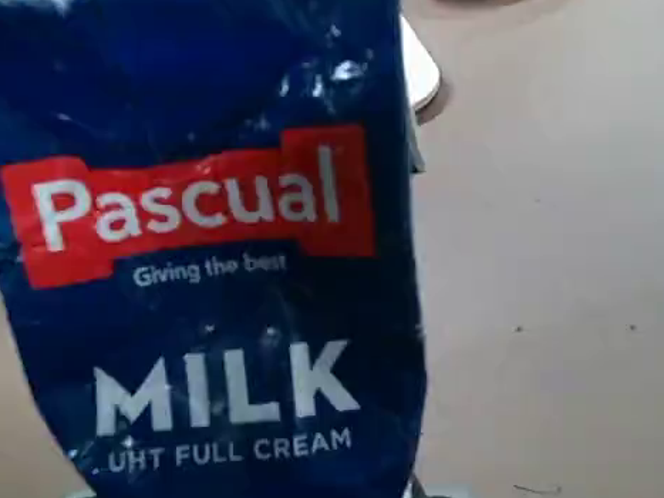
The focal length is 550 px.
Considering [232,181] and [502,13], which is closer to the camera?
[232,181]

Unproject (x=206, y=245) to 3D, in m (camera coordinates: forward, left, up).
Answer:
(0.081, 0.019, 0.001)

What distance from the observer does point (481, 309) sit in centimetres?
32.7

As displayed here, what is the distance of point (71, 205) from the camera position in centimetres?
7.7

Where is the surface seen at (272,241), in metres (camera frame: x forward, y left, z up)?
(0.081, 0.009, 0.001)

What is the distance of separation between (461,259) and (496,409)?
101 millimetres

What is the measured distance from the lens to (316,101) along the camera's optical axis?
0.073 metres

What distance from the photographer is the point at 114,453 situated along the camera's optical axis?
89 mm

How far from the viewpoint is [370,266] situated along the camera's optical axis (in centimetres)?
8.0

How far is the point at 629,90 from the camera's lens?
0.388 metres

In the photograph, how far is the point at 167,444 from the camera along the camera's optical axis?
0.295ft

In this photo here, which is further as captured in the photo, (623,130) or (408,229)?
(623,130)

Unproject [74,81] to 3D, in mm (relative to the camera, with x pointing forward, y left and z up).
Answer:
(71, 34, 22)

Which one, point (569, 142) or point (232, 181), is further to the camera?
point (569, 142)

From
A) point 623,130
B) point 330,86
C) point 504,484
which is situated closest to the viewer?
point 330,86

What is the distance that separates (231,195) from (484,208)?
316 mm

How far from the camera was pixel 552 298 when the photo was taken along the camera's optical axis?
31.6cm

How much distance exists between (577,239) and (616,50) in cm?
17.7

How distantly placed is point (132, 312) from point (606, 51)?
1.440 ft

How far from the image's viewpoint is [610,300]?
302 mm

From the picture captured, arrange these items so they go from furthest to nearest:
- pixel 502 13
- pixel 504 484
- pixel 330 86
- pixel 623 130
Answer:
1. pixel 502 13
2. pixel 623 130
3. pixel 504 484
4. pixel 330 86

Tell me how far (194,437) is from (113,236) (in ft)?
0.118
